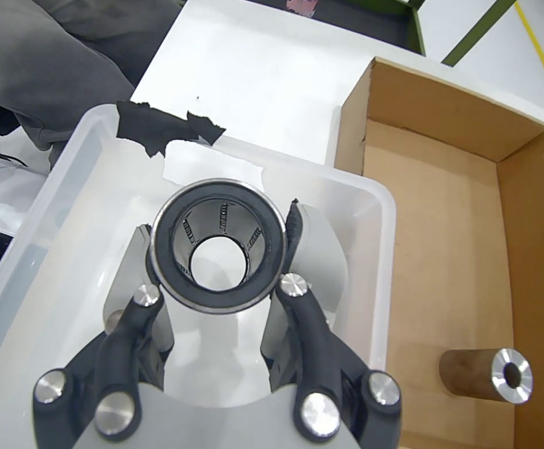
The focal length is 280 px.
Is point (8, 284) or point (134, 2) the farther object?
point (134, 2)

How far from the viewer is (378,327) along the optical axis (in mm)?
148

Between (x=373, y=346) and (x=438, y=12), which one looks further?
(x=438, y=12)

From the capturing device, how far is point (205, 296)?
9.8 cm

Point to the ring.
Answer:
[217,302]

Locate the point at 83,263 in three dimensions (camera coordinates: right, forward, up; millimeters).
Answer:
(-157, 206, -32)

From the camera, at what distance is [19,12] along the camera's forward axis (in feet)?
1.021

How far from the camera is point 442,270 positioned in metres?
0.286

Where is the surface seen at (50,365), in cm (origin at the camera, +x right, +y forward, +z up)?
(-16.4, 17.6, -10.5)

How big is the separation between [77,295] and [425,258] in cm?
31.8

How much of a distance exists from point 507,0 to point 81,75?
0.709 m

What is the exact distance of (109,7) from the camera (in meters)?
0.409

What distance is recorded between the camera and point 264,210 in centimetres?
11.0

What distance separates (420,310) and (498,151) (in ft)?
0.749

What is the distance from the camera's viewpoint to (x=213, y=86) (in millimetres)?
310

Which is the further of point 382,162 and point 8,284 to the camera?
point 382,162

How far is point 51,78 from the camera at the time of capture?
0.341 metres

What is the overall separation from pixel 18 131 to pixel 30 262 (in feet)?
1.861
